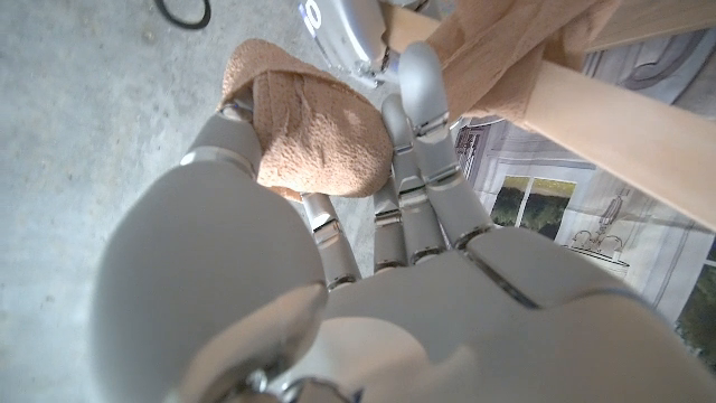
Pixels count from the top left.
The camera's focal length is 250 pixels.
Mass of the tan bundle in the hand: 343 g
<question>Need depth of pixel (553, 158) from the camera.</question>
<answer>Approx. 21.8 inches</answer>
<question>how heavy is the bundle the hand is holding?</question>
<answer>It's listed at 343 g.</answer>
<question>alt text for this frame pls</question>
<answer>A grey robotic hand holds a bundle of tan, crinkled fabric-like material above a grey surface, with pale wooden bars nearby.</answer>
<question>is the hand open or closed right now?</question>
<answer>It's partly closed, with the fingers curled around something.</answer>
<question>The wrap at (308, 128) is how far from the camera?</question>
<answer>Approx. 3.8 inches</answer>
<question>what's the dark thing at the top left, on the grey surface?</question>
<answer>Part of a black ring or loop</answer>
